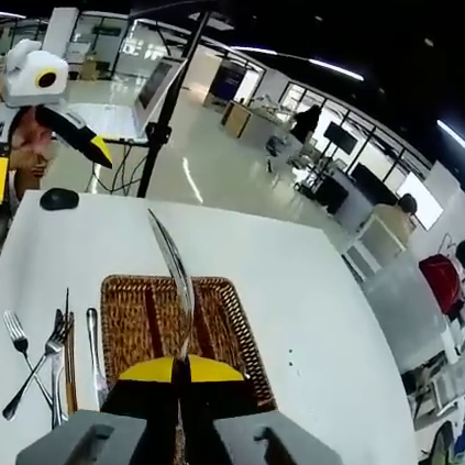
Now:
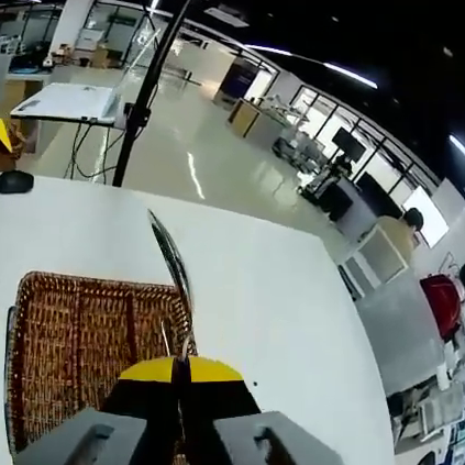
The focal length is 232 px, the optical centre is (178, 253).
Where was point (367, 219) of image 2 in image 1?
[364, 208]
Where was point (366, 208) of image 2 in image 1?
[362, 198]
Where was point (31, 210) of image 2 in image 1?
[83, 224]
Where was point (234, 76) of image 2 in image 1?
[222, 78]
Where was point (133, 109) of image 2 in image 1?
[155, 128]
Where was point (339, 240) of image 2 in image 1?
[338, 231]
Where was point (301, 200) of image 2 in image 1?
[298, 196]
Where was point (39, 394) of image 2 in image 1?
hidden
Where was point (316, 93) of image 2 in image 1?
[303, 89]
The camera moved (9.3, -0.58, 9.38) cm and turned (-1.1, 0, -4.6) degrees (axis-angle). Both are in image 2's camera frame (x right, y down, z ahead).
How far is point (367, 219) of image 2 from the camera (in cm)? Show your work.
In image 1: (364, 208)
Lens distortion: too large to triangulate
Depth by eye ≈ 303.2 cm
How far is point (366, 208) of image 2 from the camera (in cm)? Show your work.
In image 1: (362, 198)
Lens distortion: too large to triangulate
Depth by eye ≈ 302.7 cm
